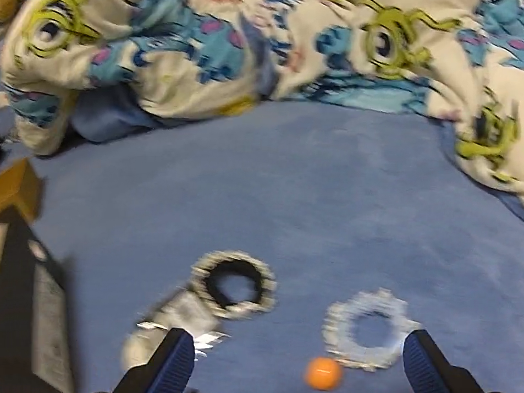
Find the depth of the pale blue scrunchie @ (367, 328). In meters, please. Round it. -> 0.25 meters
the orange ball vs the black-and-silver scrunchie @ (237, 292), which is further away -> the black-and-silver scrunchie
What's the actual width across the orange ball? In meters, please. Round it. -> 0.03 meters
